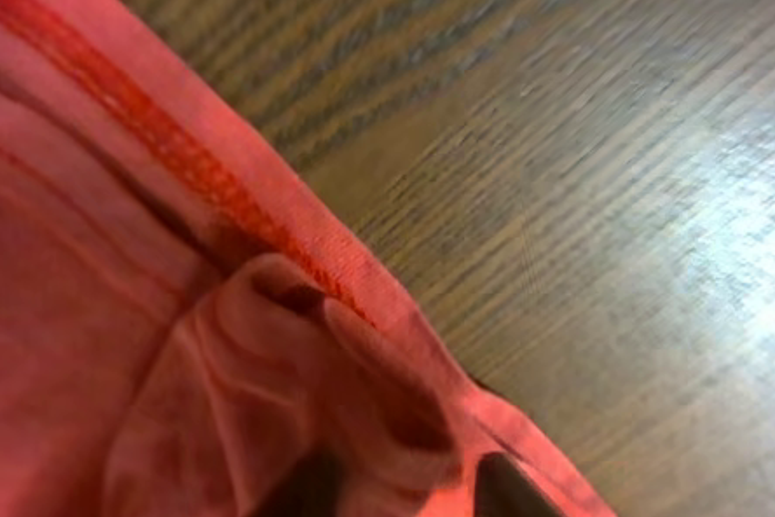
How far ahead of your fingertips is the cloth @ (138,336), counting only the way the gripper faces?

0.016 m

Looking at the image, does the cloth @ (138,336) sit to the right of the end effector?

No

